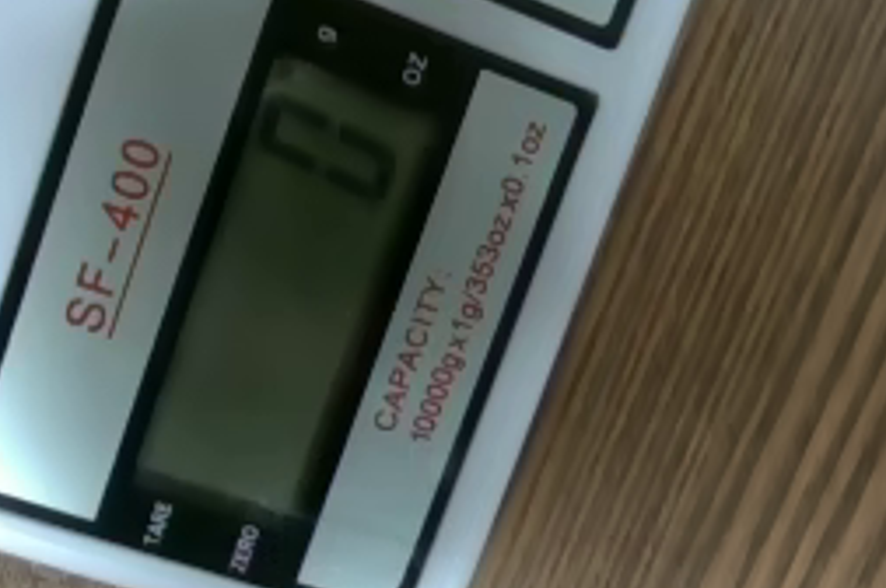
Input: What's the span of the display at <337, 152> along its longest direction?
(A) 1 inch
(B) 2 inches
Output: (B)
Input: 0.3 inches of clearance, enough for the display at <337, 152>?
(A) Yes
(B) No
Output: (B)
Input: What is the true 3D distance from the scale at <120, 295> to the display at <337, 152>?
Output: 1 inch.
